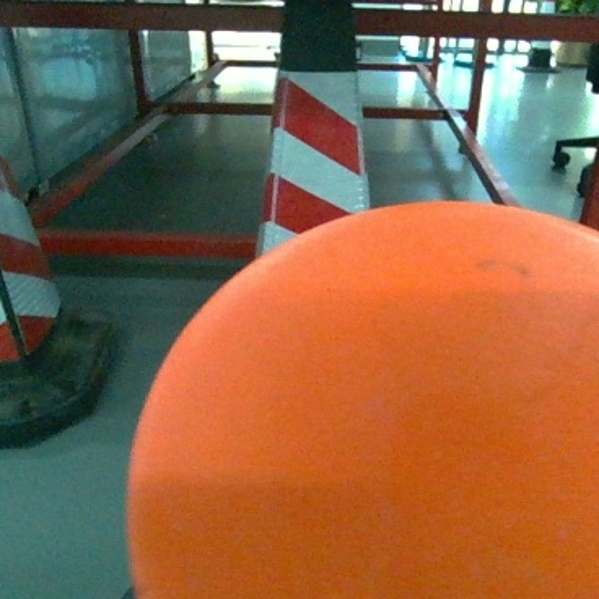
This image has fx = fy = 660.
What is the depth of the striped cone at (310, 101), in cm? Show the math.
Real span ≈ 11.8 cm
Edges: (276, 98), (360, 107)
Apparent span = sqrt((360 - 276)^2 + (107 - 98)^2) = 84 px
Distance = focal length * real span / apparent span = 660 * 11.8 / 84 = 92.7 cm
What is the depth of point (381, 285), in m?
0.083
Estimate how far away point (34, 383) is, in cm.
101.7
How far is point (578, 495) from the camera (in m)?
0.068
